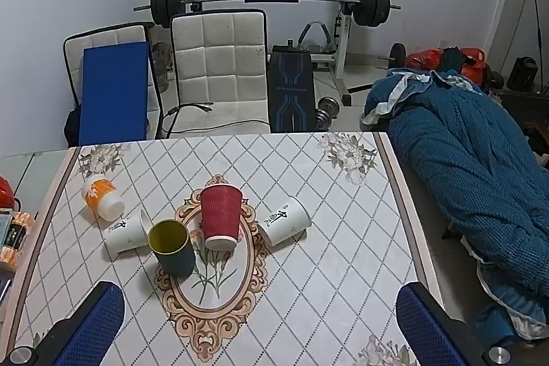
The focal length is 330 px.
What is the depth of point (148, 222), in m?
0.676
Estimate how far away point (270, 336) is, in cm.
53.8
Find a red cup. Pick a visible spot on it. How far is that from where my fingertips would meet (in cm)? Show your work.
Where the fingertips would meet: at (261, 280), depth ≈ 12.9 cm
Red cup: at (219, 199), depth ≈ 63.6 cm
Forward = object depth - fingertip depth = 63.6 - 12.9 = 50.7 cm
Right of the fingertips ≈ -7.7 cm
Down from the fingertips ≈ -1.8 cm
Straight-line distance = sqrt(forward^2 + right^2 + down^2) = sqrt(50.7^2 + (-7.7)^2 + (-1.8)^2) = 51.3 cm
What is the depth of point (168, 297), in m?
0.583
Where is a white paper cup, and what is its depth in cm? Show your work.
Position in the image: (290, 219)
Edges: (262, 235), (305, 209)
Size in pixels = sqrt((305 - 262)^2 + (235 - 209)^2) = 50 px
Physical size ≈ 9.7 cm
Depth = focal length * physical size / size in pixels = 330 * 9.7 / 50 = 64.0 cm
